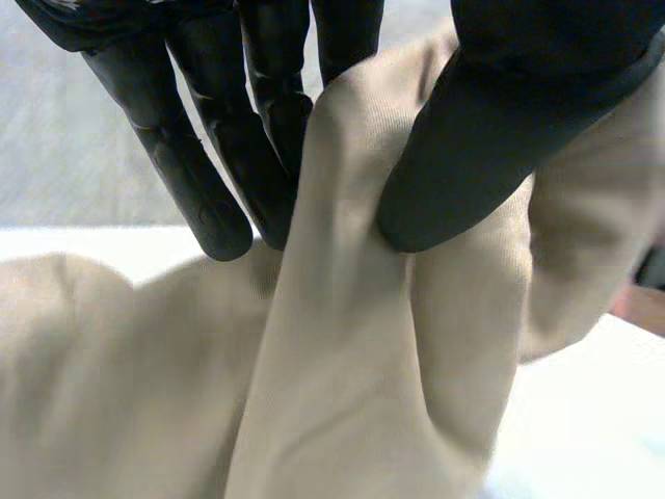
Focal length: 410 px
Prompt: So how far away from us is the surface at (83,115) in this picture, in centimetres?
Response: 60.0

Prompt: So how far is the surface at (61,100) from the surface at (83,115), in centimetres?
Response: 3.2

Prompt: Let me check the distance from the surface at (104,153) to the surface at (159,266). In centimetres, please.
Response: 22.4

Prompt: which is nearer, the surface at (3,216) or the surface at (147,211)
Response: surface at (3,216)

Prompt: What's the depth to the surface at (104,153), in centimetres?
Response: 63.2

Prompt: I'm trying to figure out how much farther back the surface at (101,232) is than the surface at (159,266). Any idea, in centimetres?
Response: 9.2

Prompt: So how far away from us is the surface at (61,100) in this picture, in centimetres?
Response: 58.0

